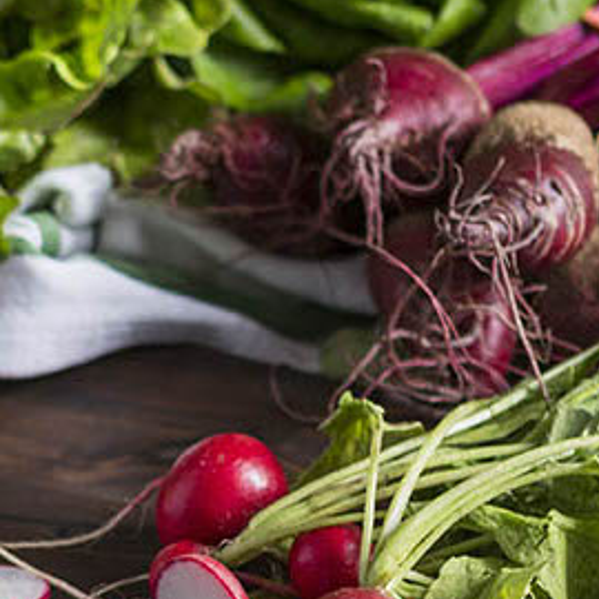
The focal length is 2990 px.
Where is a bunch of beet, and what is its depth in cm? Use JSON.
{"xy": [462, 198], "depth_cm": 88.2}
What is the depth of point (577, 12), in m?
0.96
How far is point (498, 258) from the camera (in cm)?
84.1
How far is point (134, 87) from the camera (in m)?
0.97
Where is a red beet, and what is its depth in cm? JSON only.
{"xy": [393, 134], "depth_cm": 89.8}
